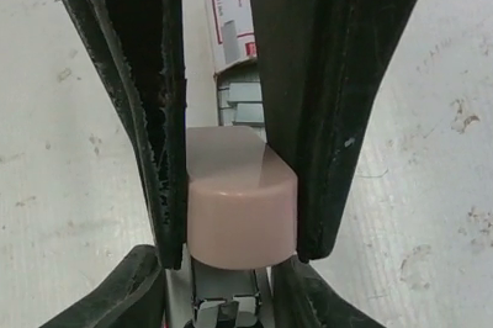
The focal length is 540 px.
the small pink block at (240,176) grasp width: 20 millimetres
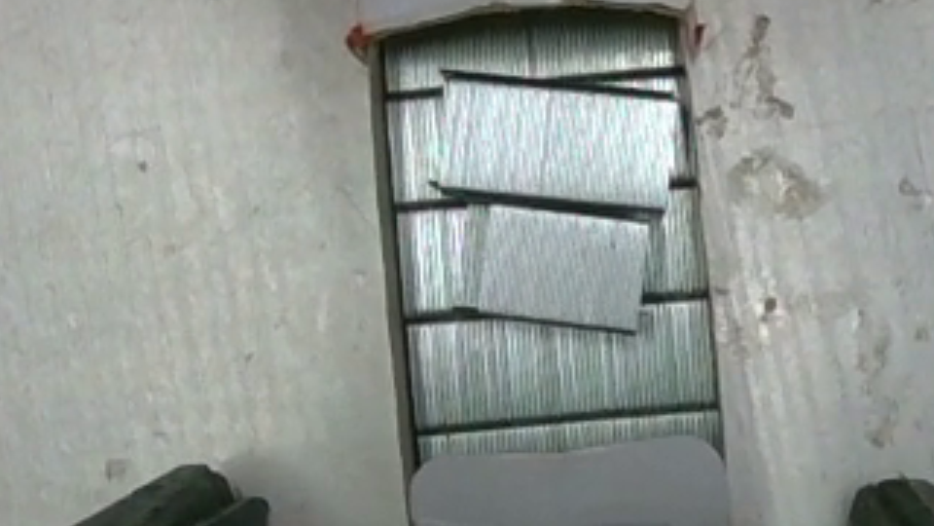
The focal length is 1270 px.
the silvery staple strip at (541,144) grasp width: 13 millimetres
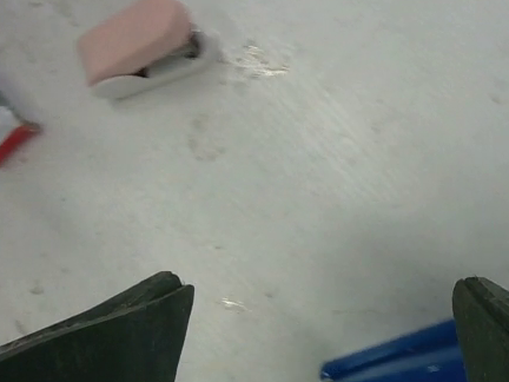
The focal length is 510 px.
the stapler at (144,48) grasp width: 57 millimetres
